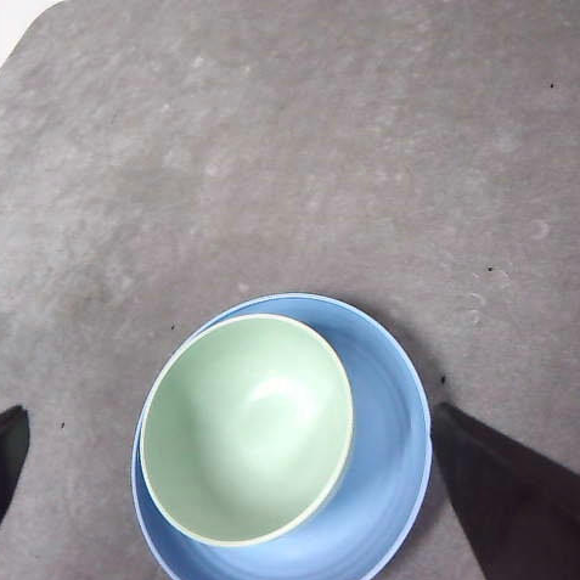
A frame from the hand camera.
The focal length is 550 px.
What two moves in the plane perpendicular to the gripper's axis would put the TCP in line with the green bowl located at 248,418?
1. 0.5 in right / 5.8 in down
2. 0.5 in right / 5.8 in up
1
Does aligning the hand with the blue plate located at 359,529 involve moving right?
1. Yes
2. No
1
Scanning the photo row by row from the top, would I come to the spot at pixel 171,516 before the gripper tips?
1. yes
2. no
2
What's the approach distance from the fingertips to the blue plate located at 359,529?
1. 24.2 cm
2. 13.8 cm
2
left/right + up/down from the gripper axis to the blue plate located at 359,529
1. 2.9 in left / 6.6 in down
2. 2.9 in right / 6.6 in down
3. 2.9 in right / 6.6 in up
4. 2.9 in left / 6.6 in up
2
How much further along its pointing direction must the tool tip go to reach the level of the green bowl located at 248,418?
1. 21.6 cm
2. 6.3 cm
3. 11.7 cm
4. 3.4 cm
1
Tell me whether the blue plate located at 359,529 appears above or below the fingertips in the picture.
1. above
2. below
2
